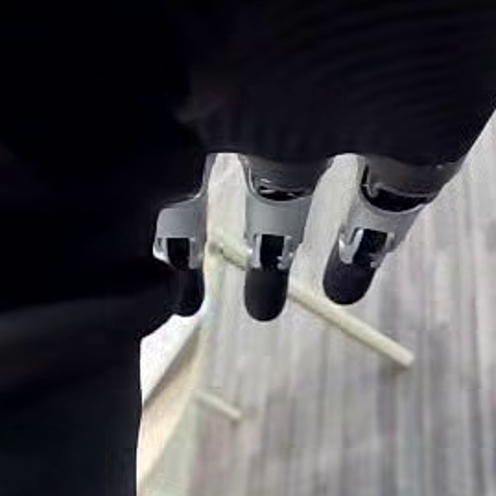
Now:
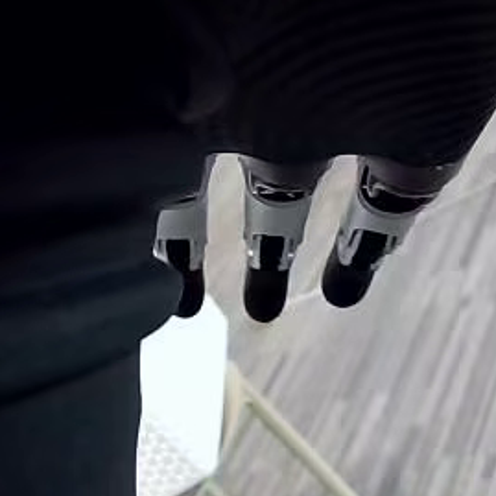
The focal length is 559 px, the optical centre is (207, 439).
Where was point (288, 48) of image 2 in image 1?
on the gripper
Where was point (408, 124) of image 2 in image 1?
on the gripper
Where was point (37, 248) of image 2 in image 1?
on the gripper
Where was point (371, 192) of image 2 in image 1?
on the gripper
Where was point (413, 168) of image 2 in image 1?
on the gripper
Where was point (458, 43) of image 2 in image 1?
on the gripper
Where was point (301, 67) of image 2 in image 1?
on the gripper
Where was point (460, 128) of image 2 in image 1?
on the gripper
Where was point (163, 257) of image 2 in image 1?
on the gripper
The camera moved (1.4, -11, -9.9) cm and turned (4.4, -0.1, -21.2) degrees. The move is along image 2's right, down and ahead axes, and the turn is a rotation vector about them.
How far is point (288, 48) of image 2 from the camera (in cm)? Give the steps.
Same point in image 1: it moves with the camera, so can't triangulate
Estimated depth ~ 6.6 cm
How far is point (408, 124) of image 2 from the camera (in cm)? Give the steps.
Same point in image 1: it moves with the camera, so can't triangulate
Estimated depth ~ 8.7 cm
